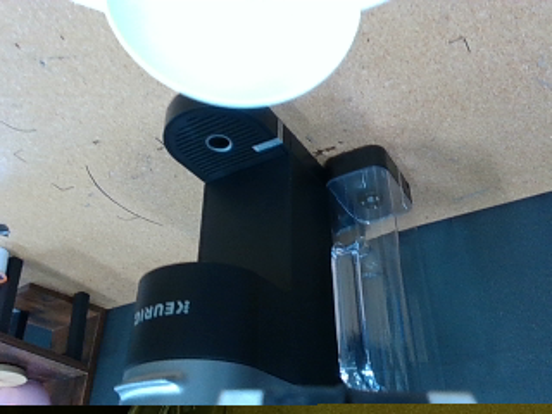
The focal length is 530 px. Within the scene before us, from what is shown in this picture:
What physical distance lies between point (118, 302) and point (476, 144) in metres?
0.739

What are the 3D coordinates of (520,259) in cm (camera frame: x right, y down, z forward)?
(29.9, 6.8, 67.6)

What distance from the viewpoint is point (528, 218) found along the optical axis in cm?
69.3

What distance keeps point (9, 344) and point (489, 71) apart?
2.483ft

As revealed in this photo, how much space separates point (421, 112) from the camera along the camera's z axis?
1.846ft

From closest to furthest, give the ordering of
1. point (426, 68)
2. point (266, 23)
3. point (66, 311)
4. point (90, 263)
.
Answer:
point (266, 23) → point (426, 68) → point (90, 263) → point (66, 311)

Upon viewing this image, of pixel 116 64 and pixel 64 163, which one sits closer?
pixel 116 64

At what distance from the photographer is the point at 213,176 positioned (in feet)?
2.016

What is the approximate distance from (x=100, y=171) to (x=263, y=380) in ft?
1.221

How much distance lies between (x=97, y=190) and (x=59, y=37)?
25.6 centimetres

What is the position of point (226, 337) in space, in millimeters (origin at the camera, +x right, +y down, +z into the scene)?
(-44, 99, 400)

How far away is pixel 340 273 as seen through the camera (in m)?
0.501

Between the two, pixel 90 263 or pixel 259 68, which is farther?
pixel 90 263

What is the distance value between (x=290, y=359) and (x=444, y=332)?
0.314 m

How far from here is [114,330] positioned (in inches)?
40.35

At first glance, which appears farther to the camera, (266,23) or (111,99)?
(111,99)

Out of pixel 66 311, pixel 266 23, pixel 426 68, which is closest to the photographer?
pixel 266 23

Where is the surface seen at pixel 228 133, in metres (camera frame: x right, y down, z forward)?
(-0.059, -0.075, 0.548)

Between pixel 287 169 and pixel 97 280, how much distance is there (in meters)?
0.535

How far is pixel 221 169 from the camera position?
1.977 ft

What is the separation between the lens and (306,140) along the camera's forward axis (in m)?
0.603

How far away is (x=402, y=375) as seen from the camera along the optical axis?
47.5 cm

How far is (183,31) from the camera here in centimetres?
16.8
